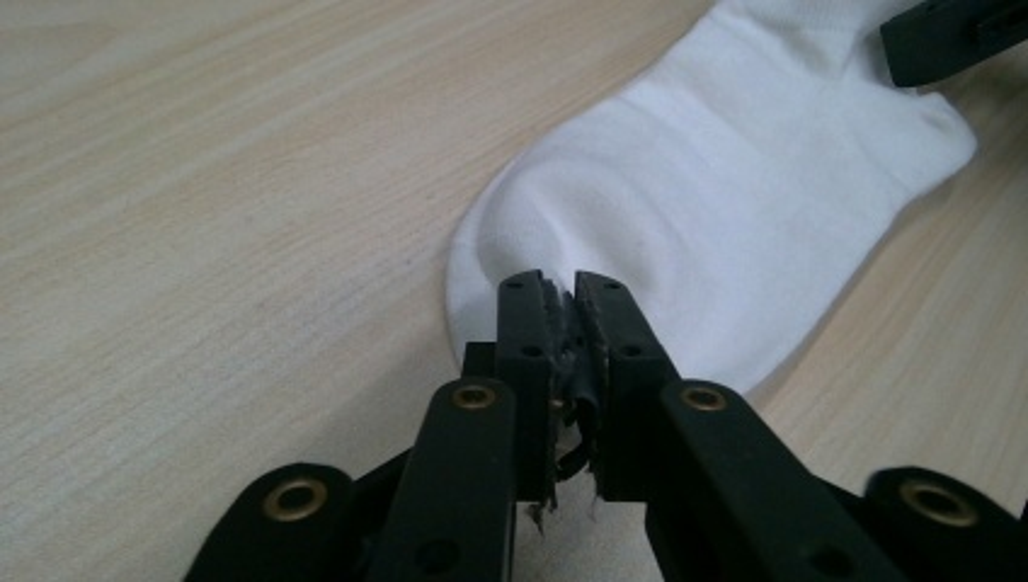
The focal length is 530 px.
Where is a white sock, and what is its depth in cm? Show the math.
Location: (718, 190)
Edges: (618, 92), (803, 335)
Size in pixels = √((803 − 618)² + (335 − 92)²) = 305 px
Actual size ≈ 8.6 cm
Distance = focal length × actual size ÷ size in pixels = 530 × 8.6 ÷ 305 = 14.9 cm
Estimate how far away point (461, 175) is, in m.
0.137
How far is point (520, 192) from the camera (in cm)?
11.8
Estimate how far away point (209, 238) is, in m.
0.115
